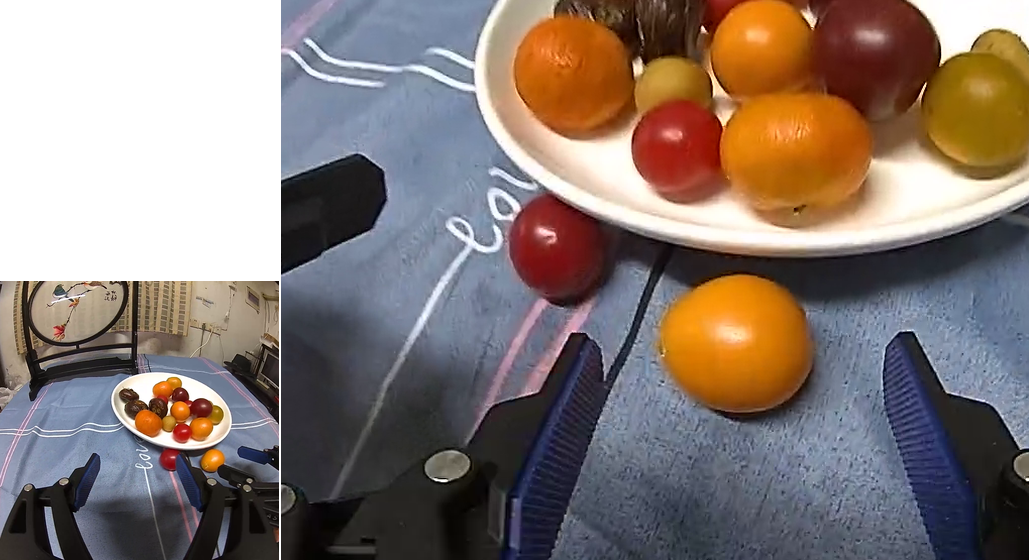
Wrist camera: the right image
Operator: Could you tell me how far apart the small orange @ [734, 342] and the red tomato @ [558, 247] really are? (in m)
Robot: 0.064m.
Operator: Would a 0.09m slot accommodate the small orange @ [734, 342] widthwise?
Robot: Yes.
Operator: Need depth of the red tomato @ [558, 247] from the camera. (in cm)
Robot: 17.5cm.
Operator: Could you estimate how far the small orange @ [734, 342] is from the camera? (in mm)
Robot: 143mm.
